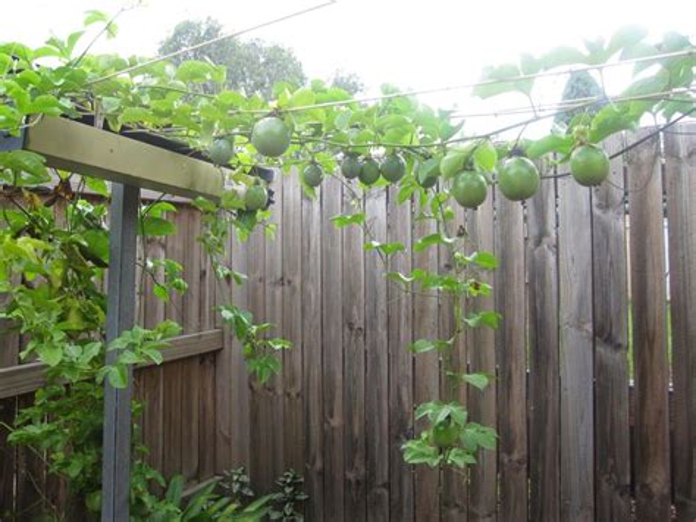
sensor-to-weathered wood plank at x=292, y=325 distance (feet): 14
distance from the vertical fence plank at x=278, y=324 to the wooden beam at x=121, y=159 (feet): 7
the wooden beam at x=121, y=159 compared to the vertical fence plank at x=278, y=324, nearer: wooden beam
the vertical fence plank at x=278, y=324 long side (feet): 5
